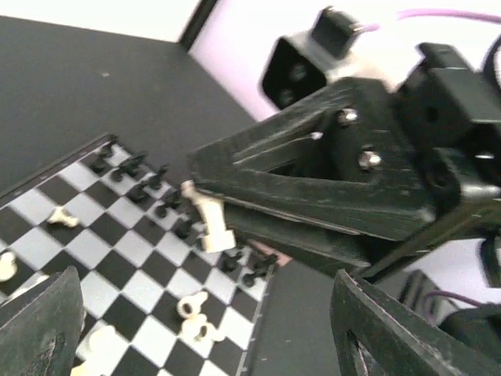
> how much further forward from the fingertips to the board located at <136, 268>
(A) 19.4 centimeters
(B) 4.5 centimeters
(C) 40.3 centimeters
(D) 9.3 centimeters
A
> Operator question: is the board on the right of the gripper?
(A) Yes
(B) No
B
> L/R offset to the cream-white rook located at <219, 239> from the tips?
right by 0.4 centimeters
> After a 2 centimeters push forward along its pointing axis, is the end effector still shy of the cream-white rook located at <219, 239>?
(A) Yes
(B) No
A
